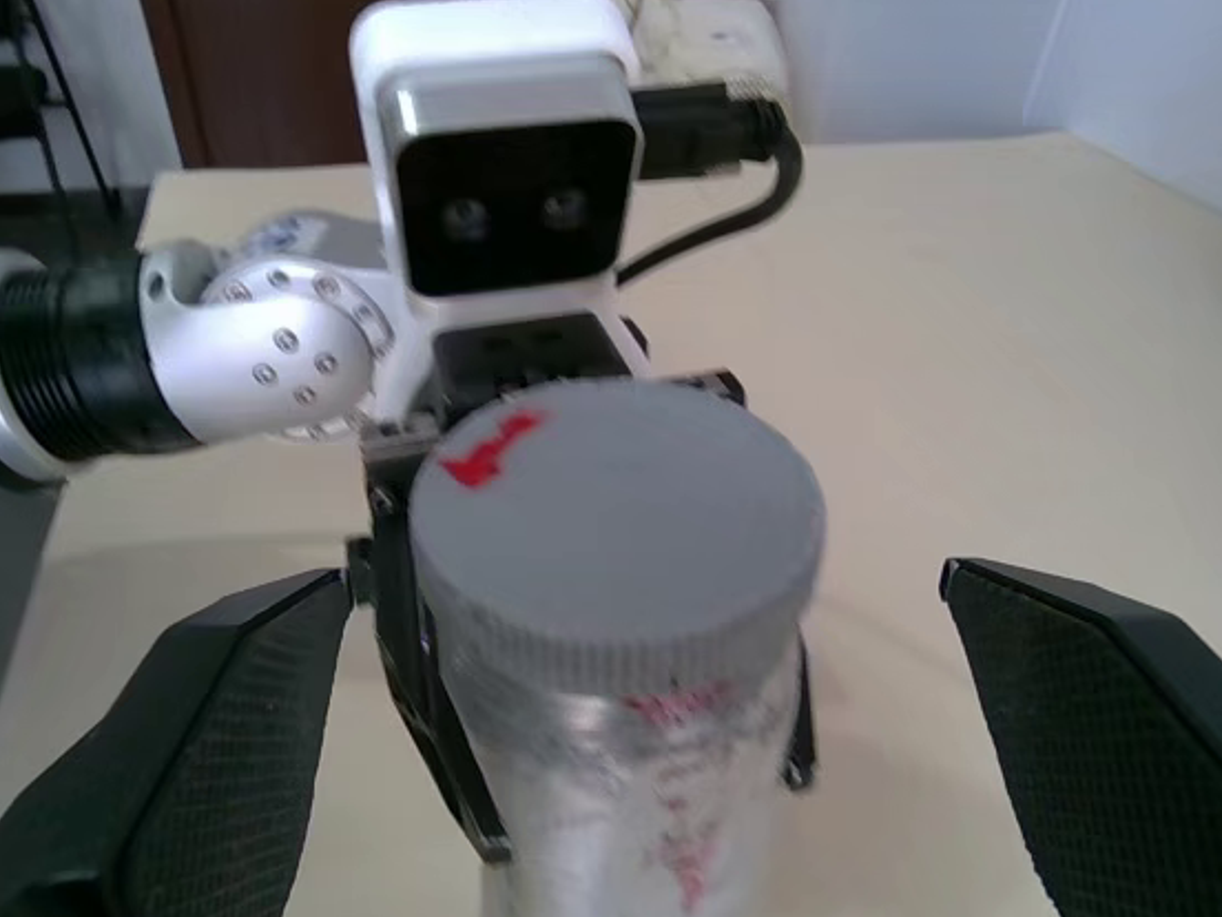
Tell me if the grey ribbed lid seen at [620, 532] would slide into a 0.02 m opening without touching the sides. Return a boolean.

False

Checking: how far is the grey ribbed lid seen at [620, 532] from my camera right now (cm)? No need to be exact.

10 cm.

